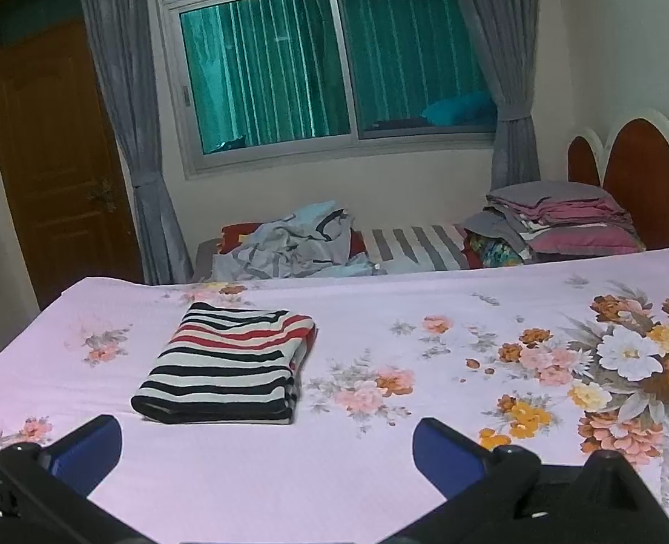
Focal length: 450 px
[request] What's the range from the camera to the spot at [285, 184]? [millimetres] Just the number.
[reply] 2238
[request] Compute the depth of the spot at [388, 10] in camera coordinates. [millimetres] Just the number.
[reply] 2016
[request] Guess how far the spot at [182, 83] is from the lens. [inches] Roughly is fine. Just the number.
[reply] 83
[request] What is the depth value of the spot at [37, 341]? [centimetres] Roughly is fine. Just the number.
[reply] 77
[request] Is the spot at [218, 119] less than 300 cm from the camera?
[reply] Yes.
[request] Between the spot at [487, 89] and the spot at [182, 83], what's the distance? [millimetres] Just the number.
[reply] 1568
